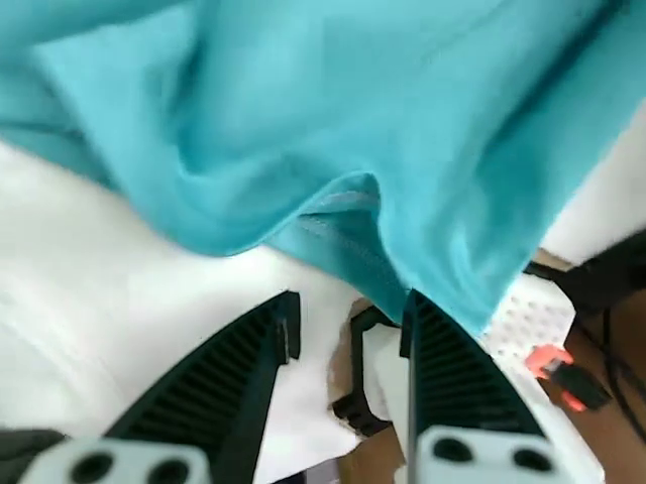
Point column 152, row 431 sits 0.08 meters from the camera.
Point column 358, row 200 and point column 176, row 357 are 0.11 meters apart.
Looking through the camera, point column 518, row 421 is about 0.08 meters away.
